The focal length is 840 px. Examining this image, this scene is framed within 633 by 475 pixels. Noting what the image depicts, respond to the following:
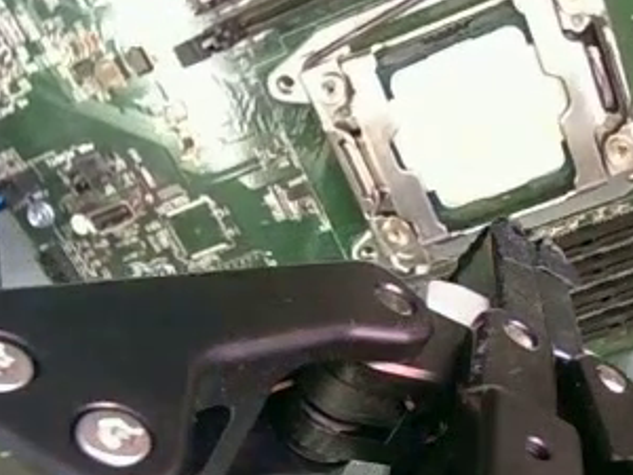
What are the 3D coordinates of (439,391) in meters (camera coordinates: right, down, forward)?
(0.017, 0.021, 0.112)

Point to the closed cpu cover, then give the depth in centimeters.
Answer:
(589, 62), 22.2 centimeters

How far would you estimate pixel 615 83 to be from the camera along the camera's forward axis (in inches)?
8.91

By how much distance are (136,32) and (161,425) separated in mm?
188

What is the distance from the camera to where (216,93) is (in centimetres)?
24.9

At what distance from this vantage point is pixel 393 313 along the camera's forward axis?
111 mm

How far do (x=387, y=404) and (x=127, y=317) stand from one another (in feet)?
0.124

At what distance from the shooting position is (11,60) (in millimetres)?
254

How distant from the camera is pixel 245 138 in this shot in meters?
0.253

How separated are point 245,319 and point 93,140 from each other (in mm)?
179

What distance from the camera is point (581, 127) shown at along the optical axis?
0.228 metres

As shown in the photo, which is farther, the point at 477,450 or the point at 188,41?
the point at 188,41

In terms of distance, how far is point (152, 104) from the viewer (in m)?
0.253

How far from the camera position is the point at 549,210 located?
0.800 ft

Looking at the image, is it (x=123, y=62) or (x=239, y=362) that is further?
(x=123, y=62)

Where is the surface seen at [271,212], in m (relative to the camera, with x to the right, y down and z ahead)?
(-0.013, -0.007, 0.261)

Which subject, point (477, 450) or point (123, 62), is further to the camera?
point (123, 62)

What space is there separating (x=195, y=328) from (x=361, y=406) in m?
0.028
